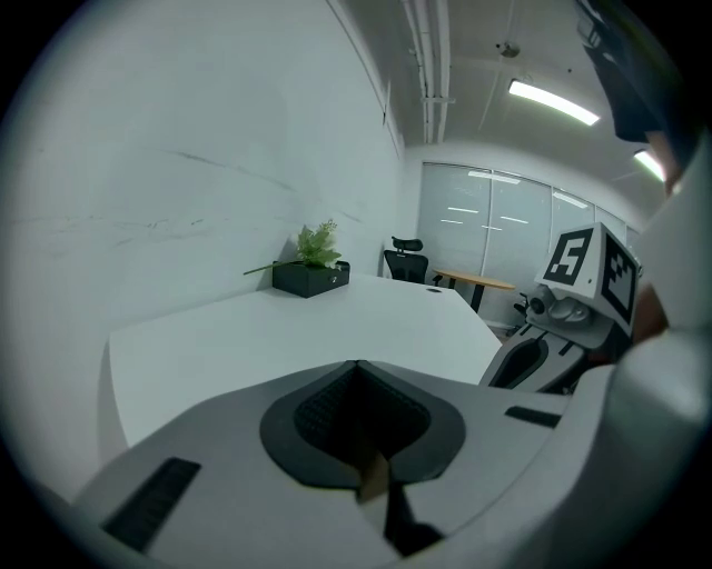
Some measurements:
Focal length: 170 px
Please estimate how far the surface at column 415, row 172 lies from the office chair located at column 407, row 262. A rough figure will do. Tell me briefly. About 1.6 m, straight-line.
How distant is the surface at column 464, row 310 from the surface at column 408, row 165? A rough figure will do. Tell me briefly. 2.7 m
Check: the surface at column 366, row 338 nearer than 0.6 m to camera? yes
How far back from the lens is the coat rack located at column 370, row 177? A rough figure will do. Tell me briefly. I can't see the coat rack here.
